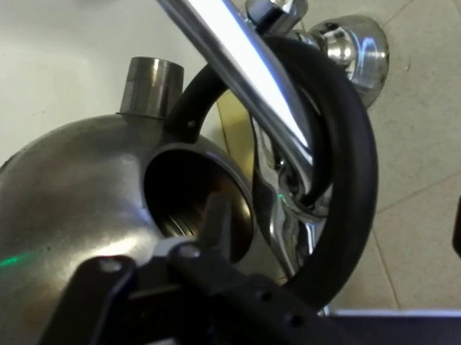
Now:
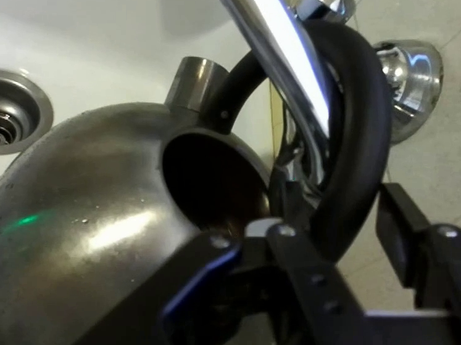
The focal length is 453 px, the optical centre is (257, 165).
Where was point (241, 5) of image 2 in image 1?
[220, 52]
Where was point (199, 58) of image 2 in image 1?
[150, 59]
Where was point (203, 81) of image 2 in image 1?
[158, 83]
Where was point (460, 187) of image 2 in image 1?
[416, 164]
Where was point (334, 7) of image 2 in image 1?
[287, 8]
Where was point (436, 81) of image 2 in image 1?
[382, 59]
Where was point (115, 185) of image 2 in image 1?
[98, 225]
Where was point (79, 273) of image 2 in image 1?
hidden
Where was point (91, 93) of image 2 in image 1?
[5, 77]
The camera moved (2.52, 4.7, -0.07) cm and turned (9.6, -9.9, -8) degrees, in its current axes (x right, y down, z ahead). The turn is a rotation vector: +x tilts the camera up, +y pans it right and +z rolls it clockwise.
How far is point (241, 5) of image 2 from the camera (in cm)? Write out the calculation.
Same point in image 1: (220, 52)
Lens distortion: small
Without the rotation = (220, 52) rotated by (-9.6, 9.9, 8) degrees = (309, 131)
Disparity in y = 131 - 5 = 126 px
Pixels from centre = 131 - 165 = -34 px
Depth = (focal length * move down - pixels from centre * move ahead) / disparity = (453 * 4.7 - (-34) * (-0.07)) / 126 = (2129.1 - 2.38) / 126 = 2126.72 / 126 = 16.9 cm
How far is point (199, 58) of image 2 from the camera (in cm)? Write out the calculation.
Same point in image 1: (150, 59)
Lens distortion: small
Without the rotation = (150, 59) rotated by (-9.6, 9.9, 8) degrees = (242, 130)
Disparity in y = 130 - 58 = 72 px
Pixels from centre = 130 - 165 = -35 px
Depth = (focal length * move down - pixels from centre * move ahead) / disparity = (453 * 4.7 - (-35) * (-0.07)) / 72 = (2129.1 - 2.45) / 72 = 2126.65 / 72 = 29.5 cm
